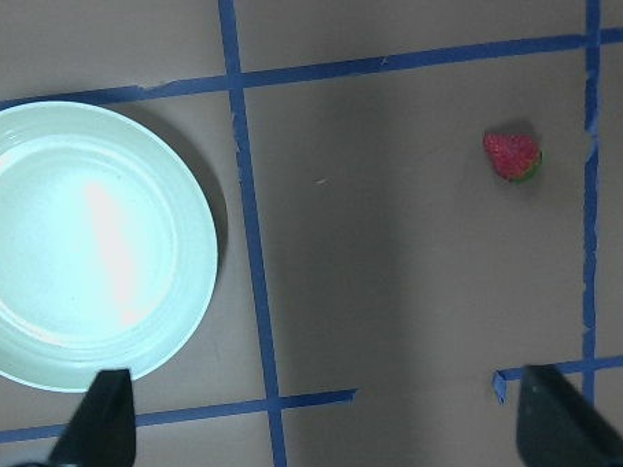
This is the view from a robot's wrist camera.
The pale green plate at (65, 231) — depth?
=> 17.2 in.
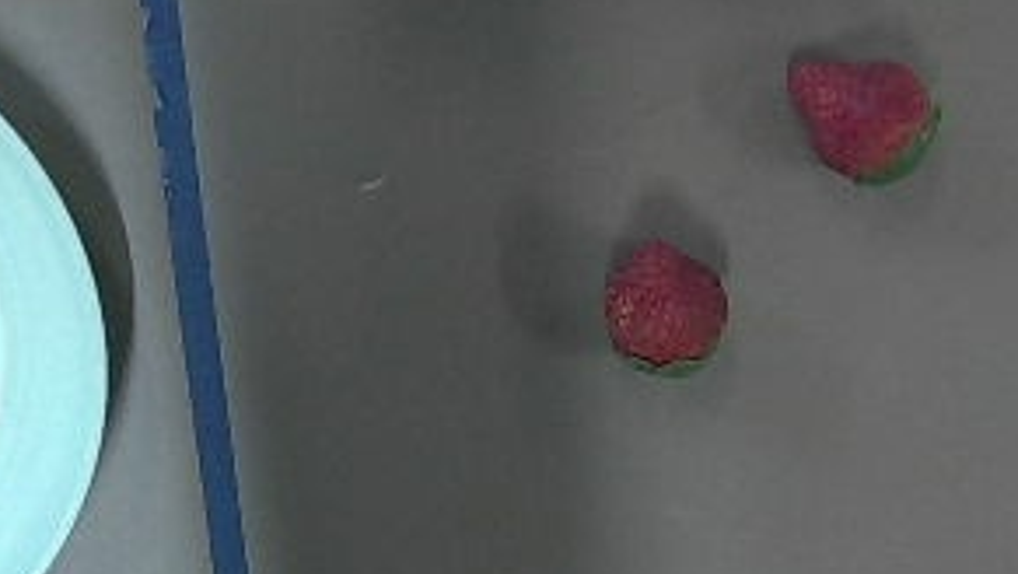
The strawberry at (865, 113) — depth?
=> 16.2 in.
